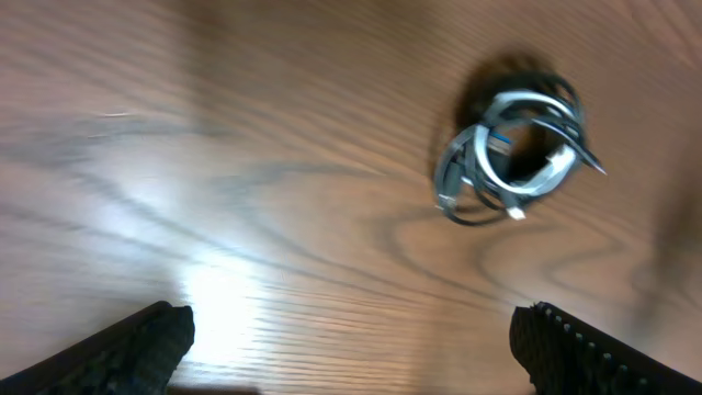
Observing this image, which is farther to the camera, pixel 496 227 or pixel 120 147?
pixel 496 227

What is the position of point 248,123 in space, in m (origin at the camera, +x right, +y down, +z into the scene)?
(-0.063, -0.045, 0.215)

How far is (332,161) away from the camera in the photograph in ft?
0.787

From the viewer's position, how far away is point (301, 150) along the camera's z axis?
0.755 feet

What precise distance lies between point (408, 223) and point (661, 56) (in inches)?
10.88

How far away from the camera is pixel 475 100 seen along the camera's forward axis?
0.263m

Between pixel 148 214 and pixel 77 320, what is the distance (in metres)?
0.081

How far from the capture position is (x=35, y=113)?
0.179 m

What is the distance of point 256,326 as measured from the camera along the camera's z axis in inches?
10.18

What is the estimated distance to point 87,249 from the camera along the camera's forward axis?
205 mm

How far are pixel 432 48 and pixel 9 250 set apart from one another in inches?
10.94

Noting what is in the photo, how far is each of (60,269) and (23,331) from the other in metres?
0.045

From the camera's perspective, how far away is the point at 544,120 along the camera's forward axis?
23.3 centimetres

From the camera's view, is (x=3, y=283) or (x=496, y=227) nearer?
(x=3, y=283)

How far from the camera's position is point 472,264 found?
0.312m

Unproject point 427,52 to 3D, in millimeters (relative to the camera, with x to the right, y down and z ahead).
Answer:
(50, -98, 239)

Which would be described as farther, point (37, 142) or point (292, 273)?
point (292, 273)
